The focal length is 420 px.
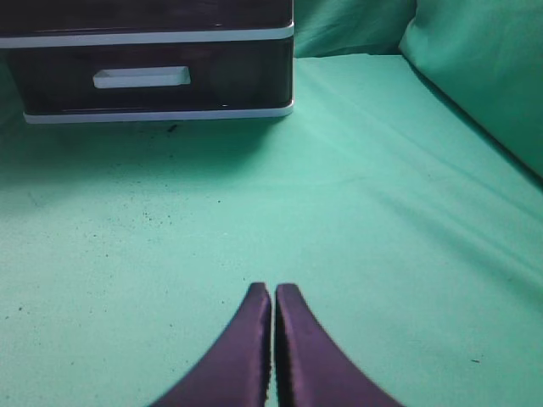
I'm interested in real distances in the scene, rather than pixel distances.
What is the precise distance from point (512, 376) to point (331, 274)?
4.79 inches

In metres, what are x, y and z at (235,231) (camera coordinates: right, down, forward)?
(-0.031, 0.036, 0.344)

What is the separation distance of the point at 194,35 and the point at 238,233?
0.767ft

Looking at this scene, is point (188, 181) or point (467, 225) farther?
point (188, 181)

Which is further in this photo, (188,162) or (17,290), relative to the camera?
(188,162)

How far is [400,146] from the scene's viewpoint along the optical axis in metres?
0.437

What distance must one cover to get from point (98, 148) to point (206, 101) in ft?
0.436

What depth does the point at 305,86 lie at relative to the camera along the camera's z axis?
0.571 m

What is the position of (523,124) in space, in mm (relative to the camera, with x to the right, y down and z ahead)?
(229, -59, 385)

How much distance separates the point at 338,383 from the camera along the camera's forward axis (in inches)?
2.76

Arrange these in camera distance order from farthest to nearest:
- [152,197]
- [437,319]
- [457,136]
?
[457,136], [152,197], [437,319]

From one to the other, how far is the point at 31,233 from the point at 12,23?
24.1cm

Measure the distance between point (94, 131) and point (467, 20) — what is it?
44.4cm

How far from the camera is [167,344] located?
265mm

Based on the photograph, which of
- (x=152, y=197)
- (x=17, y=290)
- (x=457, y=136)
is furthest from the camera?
(x=457, y=136)

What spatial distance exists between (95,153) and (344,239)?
29.2cm

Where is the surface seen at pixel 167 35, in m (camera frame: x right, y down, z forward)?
(-0.113, -0.163, 0.447)

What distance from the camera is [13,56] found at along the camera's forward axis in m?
0.469

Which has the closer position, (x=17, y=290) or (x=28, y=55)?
(x=17, y=290)

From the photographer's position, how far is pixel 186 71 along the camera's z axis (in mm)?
466

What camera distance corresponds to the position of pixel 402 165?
408 mm

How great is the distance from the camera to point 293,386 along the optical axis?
0.231 ft

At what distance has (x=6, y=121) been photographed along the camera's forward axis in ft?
1.737
